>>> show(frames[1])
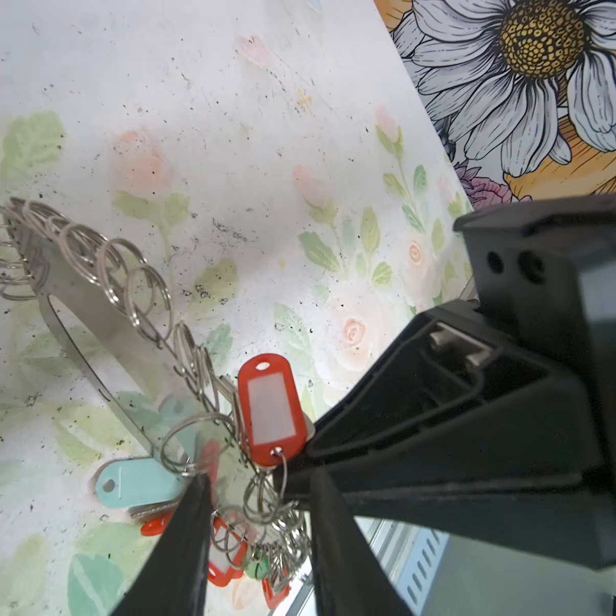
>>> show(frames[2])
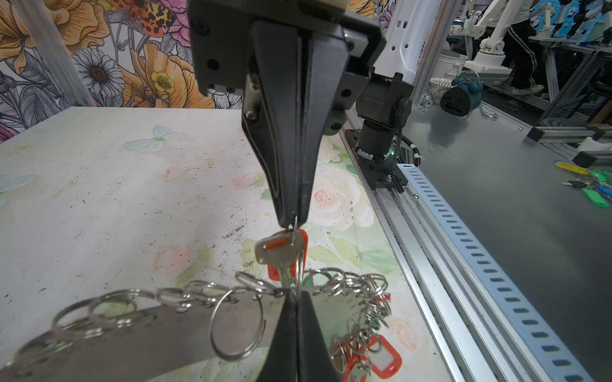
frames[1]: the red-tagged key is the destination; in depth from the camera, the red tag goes closer
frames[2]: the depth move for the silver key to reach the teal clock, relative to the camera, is farther
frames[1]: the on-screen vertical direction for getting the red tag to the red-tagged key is up
